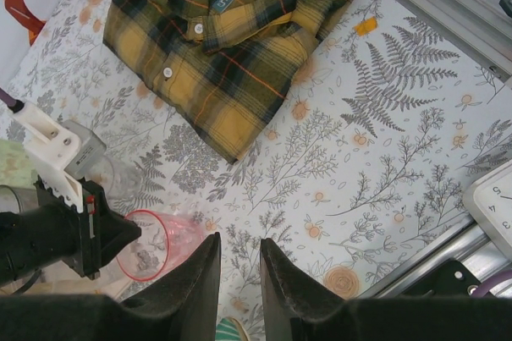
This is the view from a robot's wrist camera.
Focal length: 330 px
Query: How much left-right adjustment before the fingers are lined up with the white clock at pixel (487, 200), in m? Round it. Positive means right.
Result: 0.22
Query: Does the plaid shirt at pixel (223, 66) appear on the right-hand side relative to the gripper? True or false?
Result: false
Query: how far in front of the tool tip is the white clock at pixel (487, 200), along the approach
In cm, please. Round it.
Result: 11
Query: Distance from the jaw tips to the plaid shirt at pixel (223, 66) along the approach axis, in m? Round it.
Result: 0.31
